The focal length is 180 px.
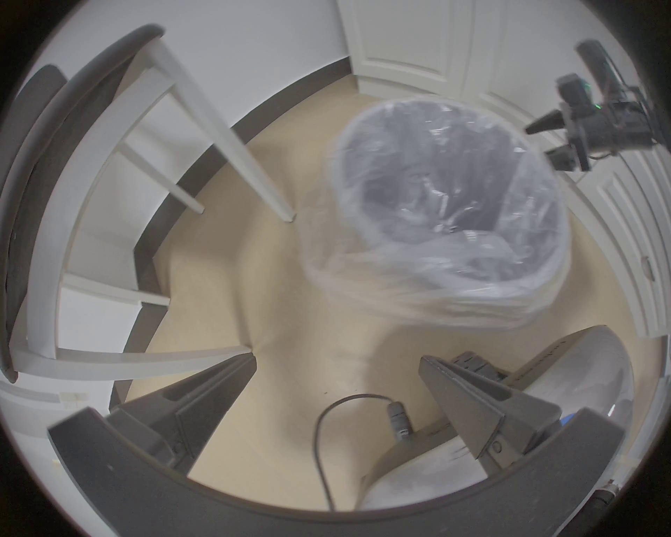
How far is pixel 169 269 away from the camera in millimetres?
497

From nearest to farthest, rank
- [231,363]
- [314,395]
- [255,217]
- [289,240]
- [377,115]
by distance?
[231,363] → [377,115] → [314,395] → [289,240] → [255,217]

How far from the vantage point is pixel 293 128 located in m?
0.544

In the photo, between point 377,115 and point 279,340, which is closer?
point 377,115

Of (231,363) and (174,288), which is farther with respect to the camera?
(174,288)

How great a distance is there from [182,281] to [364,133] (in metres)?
0.621

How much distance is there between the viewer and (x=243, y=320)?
1.261ft

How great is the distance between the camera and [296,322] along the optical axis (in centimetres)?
35.8

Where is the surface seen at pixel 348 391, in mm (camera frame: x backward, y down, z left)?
(-303, 230, -26)

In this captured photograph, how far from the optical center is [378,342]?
1.038 ft

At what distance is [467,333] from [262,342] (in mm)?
420

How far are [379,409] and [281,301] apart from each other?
294 mm

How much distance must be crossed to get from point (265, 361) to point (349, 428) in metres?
0.221

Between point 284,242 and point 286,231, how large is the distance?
28 millimetres

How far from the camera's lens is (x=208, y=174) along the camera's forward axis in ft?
1.803

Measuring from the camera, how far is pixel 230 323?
1.281 feet

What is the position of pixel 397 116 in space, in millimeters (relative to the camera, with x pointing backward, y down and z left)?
(-160, -174, -71)

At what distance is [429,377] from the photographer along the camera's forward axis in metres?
0.077

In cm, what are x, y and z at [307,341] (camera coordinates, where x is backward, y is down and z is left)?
(-34.4, 14.2, 5.4)

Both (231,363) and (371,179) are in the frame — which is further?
(371,179)

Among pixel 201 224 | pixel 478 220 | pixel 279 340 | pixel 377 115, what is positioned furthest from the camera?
pixel 201 224

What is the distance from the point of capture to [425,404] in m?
0.266

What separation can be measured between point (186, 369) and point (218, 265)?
0.306 m
